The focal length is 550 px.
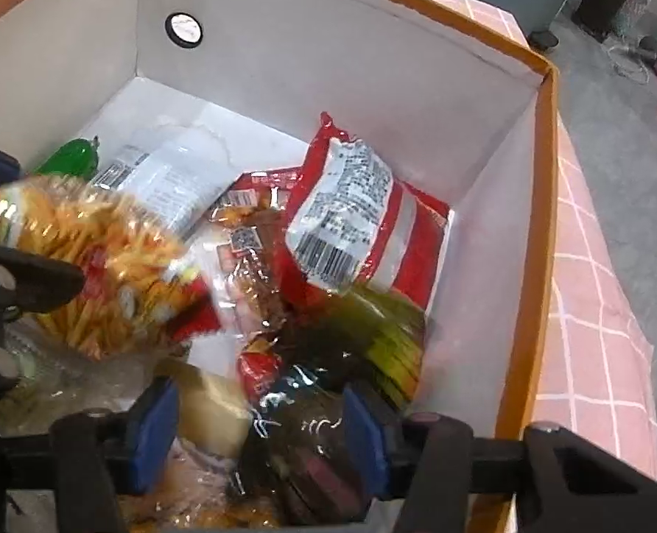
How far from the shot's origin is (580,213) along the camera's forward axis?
0.333m

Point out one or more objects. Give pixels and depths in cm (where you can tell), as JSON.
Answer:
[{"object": "green sausage", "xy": [70, 158], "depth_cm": 24.0}, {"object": "dark packet", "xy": [302, 427]}, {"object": "pink checked cloth", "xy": [596, 280], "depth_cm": 30.2}, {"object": "pale bun", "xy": [210, 412]}, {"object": "red packet", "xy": [346, 221]}]

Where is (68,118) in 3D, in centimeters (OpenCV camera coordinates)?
(-13.3, -7.7, 25.4)

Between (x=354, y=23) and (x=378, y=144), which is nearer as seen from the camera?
(x=354, y=23)

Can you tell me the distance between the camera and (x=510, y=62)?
0.730 ft

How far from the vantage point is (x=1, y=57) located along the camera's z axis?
185 millimetres

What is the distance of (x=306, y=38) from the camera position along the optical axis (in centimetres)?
25.5

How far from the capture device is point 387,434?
0.320ft

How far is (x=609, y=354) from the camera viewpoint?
0.273 meters

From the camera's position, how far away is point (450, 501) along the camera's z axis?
6.9 cm

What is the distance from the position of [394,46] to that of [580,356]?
18.2 centimetres

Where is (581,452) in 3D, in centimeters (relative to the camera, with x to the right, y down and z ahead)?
(4.3, 3.1, 8.1)

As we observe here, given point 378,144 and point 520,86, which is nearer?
point 520,86

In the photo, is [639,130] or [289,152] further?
[639,130]

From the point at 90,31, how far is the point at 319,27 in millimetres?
114

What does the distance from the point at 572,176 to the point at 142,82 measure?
28.9 centimetres

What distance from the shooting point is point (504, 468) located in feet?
0.284

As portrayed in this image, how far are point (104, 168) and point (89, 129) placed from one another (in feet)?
0.121
